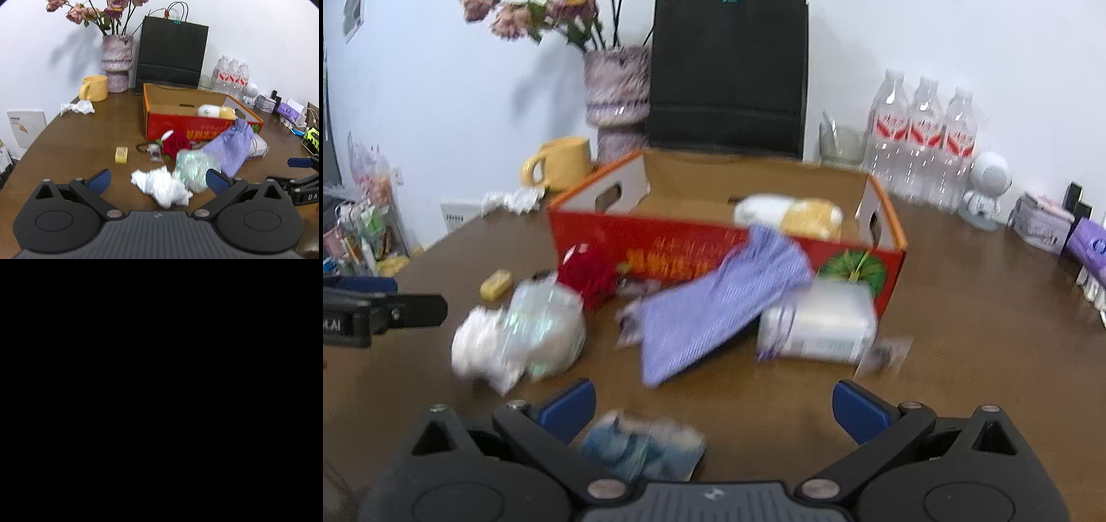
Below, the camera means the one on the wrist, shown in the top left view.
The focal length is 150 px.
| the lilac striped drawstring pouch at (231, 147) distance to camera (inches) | 11.7 |
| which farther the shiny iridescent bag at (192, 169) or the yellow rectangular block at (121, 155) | yellow rectangular block |
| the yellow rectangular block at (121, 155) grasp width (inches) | 0.9 |
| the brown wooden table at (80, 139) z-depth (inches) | 12.1 |
